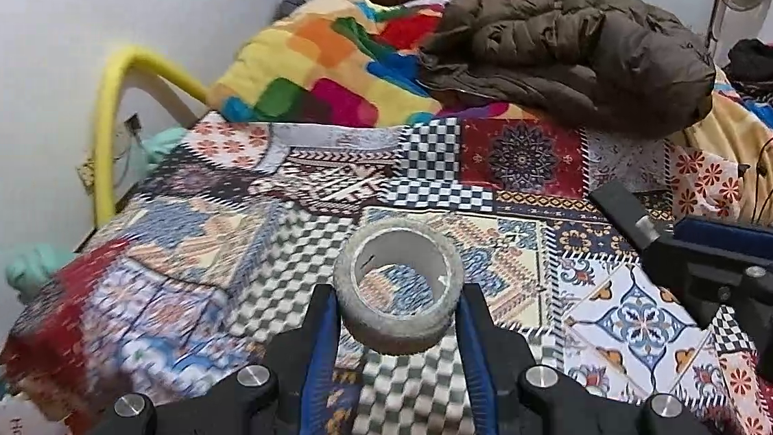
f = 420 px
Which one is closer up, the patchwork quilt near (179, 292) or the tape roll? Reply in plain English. It's the tape roll.
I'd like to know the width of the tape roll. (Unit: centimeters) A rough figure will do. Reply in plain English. Roughly 3 cm.
